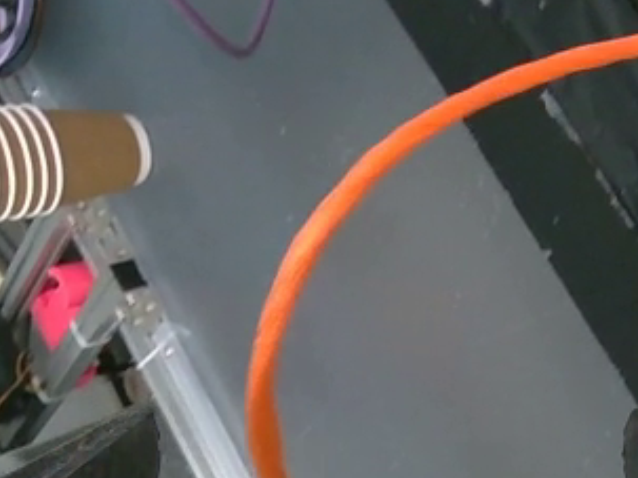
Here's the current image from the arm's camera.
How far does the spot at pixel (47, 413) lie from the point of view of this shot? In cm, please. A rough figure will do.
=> approximately 101cm
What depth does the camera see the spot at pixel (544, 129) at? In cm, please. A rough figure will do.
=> approximately 46cm
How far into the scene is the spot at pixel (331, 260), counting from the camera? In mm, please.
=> approximately 604mm
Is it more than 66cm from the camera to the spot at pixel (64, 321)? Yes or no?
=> yes
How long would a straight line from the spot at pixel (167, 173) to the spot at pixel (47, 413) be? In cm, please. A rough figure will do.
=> approximately 43cm
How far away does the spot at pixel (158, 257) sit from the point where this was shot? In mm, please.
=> approximately 771mm
